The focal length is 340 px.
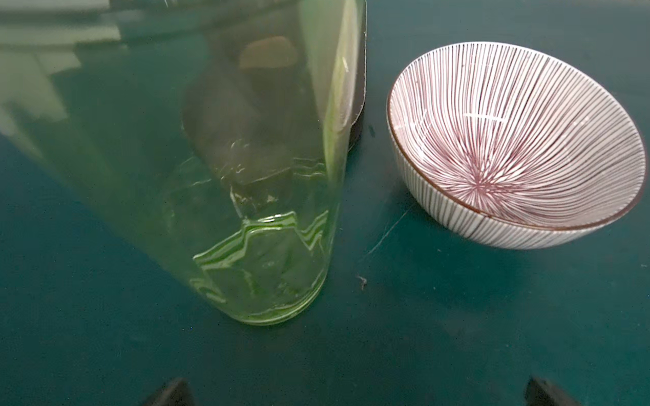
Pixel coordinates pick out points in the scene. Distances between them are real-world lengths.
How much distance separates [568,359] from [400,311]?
75 mm

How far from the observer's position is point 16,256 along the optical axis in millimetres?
183

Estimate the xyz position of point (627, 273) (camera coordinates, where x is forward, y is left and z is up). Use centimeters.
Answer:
(15.7, -15.3, -3.3)

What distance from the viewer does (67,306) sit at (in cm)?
16.6

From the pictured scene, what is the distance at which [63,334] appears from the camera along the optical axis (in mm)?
159

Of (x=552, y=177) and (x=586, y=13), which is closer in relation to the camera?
(x=552, y=177)

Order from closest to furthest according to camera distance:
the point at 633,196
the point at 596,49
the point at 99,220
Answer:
the point at 633,196
the point at 99,220
the point at 596,49

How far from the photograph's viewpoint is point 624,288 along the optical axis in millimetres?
153

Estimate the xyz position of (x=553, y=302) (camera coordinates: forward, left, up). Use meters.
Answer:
(0.152, -0.109, -0.044)

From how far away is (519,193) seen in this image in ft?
0.571

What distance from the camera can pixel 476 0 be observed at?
1.020 feet

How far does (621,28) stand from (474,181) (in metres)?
0.250

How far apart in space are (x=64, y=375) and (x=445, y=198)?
165 mm

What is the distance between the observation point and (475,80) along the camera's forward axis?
0.589 feet

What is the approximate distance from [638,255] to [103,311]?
0.262 m

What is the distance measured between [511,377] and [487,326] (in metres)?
0.021

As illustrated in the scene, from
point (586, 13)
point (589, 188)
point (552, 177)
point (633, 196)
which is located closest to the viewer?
point (633, 196)

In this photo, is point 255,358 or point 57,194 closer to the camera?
point 255,358

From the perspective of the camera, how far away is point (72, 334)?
15.9cm

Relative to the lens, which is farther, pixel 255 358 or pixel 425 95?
pixel 425 95

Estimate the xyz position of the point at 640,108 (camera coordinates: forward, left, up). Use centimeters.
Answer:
(22.4, -22.7, 6.4)

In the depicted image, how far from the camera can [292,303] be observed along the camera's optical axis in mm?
148

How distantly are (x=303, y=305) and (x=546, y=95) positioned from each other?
15.7 cm
